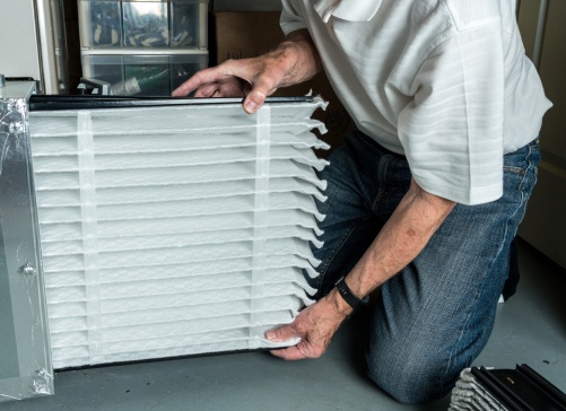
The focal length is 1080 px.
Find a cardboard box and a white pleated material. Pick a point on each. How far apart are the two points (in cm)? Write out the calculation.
Cardboard box: at (266, 40), depth ≈ 288.4 cm
White pleated material: at (174, 227), depth ≈ 180.2 cm
Gap across the image ≈ 50.0 cm
Depth gap = 288.4 - 180.2 = 108.2 cm
Distance = √(gap across the image² + depth gap²) = √(50.0² + 108.2²) = 119.2 cm
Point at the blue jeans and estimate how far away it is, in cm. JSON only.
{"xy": [434, 281], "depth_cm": 203.9}
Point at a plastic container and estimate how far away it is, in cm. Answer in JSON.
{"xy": [142, 71], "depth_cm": 276.1}
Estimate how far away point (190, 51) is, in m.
2.752
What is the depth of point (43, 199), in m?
1.736
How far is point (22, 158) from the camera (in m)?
1.648
